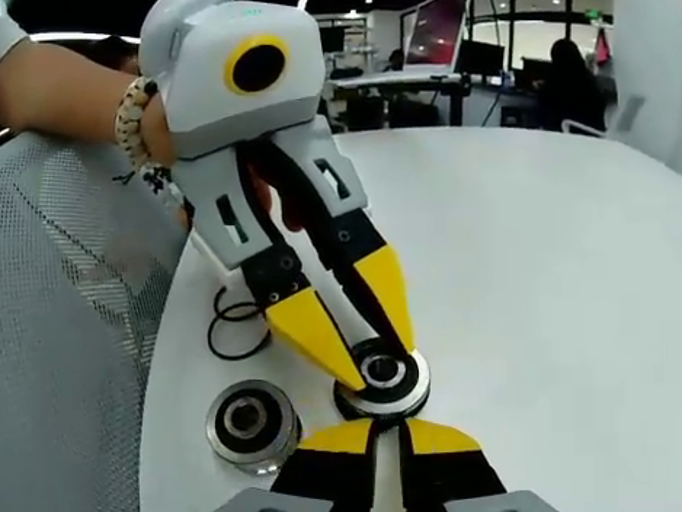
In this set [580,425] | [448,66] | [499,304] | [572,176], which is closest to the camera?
[580,425]

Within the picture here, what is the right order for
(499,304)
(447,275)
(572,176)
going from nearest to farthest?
(499,304) → (447,275) → (572,176)

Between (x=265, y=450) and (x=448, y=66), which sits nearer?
(x=265, y=450)

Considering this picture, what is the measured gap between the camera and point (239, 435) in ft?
0.341

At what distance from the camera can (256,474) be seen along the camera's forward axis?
0.105 m

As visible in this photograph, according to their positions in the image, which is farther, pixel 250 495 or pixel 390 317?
pixel 390 317

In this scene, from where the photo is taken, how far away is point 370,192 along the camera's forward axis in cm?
32.0

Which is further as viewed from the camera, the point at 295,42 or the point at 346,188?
the point at 346,188

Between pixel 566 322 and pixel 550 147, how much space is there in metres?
0.512

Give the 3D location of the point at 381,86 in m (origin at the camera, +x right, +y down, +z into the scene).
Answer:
(0.074, -0.359, 0.577)

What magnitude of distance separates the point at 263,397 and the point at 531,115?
2.196 meters

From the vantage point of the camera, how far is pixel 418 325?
0.168 metres

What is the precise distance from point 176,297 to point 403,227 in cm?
19.3

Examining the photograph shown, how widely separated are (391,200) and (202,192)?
21.1cm

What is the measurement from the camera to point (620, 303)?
15.4cm

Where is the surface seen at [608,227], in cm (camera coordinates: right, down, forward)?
(28.3, -3.4, 23.7)

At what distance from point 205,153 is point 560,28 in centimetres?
392.0

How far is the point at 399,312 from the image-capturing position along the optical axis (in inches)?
4.99

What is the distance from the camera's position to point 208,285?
21.7 cm

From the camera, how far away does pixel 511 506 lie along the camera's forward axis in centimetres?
4.3

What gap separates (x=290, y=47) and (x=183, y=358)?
0.566 feet

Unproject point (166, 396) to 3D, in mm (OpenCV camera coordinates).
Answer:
(-102, 76, 141)

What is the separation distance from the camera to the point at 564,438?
9.6 cm
